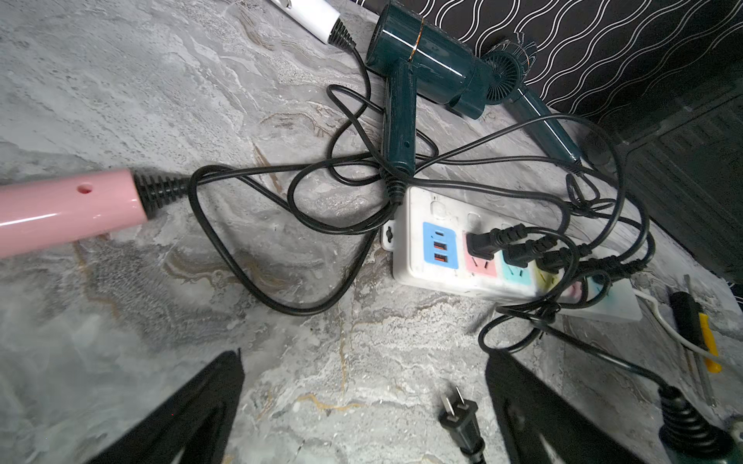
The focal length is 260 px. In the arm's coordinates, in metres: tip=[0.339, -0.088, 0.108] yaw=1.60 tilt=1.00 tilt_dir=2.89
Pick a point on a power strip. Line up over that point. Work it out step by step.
Power strip: at (442, 249)
Where the gripper would land: (308, 364)
Error right in the picture ≈ 0.097 m
Error up in the picture ≈ 0.080 m
Picture right, in the arm's axes = (cos(yaw), sin(yaw)) = (cos(1.60), sin(1.60)) = (-0.029, 1.000)
Picture up, in the arm's axes = (-sin(yaw), cos(yaw)) = (-1.000, -0.029)
Move = error right × picture right + error up × picture up = 0.097 × (-0.029, 1.000) + 0.080 × (-1.000, -0.029) = (-0.083, 0.095) m
Goal = tip + move = (0.339, -0.088) + (-0.083, 0.095) = (0.256, 0.007) m
Distance to move = √((-0.083)² + 0.095²) = 0.126 m
Lined up before the move (within 0.02 m)? 0.126 ≥ 0.02, so no
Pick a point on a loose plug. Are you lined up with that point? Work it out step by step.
Loose plug: at (458, 413)
Where the gripper would land: (308, 364)
Error right in the picture ≈ 0.110 m
Error up in the picture ≈ -0.030 m
Picture right, in the arm's axes = (cos(yaw), sin(yaw)) = (cos(1.60), sin(1.60)) = (-0.029, 1.000)
Picture up, in the arm's axes = (-sin(yaw), cos(yaw)) = (-1.000, -0.029)
Move = error right × picture right + error up × picture up = 0.110 × (-0.029, 1.000) + (-0.030) × (-1.000, -0.029) = (0.027, 0.111) m
Goal = tip + move = (0.339, -0.088) + (0.027, 0.111) = (0.366, 0.023) m
Distance to move = √(0.027² + 0.111²) = 0.114 m
Lined up (within 0.02 m)? 0.114 ≥ 0.02, so no
